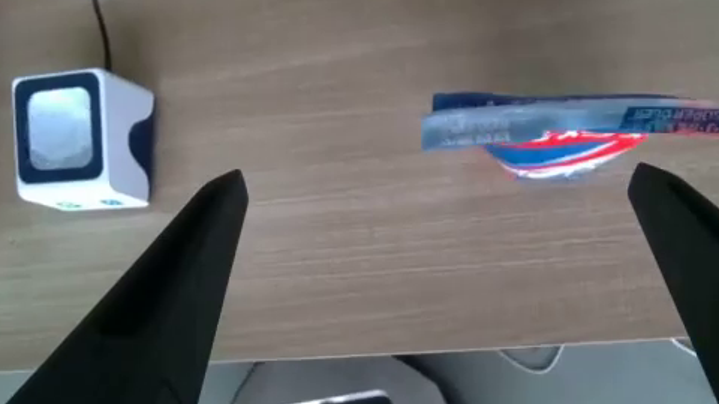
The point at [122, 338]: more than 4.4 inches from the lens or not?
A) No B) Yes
A
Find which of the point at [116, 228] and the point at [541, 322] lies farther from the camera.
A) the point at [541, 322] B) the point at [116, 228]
B
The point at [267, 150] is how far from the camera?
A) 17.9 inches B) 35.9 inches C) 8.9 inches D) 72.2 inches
A
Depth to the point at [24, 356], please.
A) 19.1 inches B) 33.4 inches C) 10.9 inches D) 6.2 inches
A
